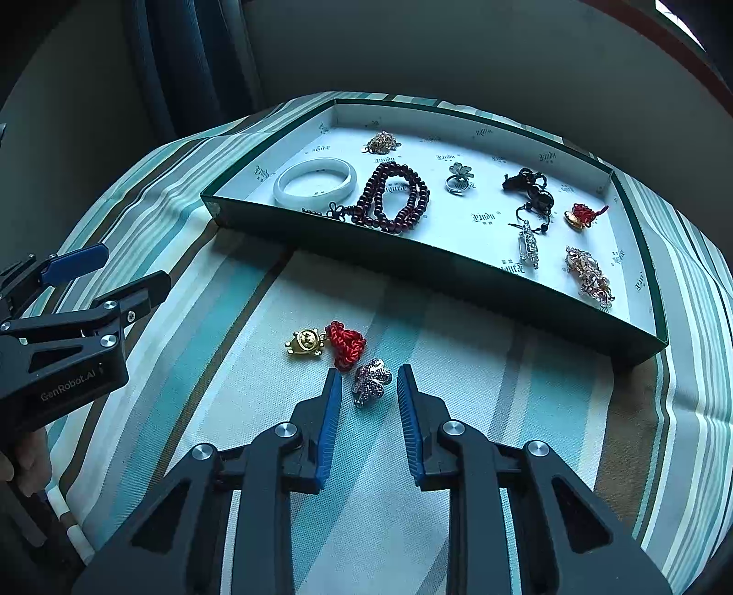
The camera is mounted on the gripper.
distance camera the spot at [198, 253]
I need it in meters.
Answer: The depth is 0.189 meters.
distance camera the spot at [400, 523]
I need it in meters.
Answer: The depth is 0.096 meters.
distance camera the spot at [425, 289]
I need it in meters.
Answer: The depth is 0.157 meters.
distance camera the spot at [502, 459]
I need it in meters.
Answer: The depth is 0.067 meters.
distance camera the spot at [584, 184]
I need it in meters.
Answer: The depth is 0.213 meters.
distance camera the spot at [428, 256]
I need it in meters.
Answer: The depth is 0.133 meters.
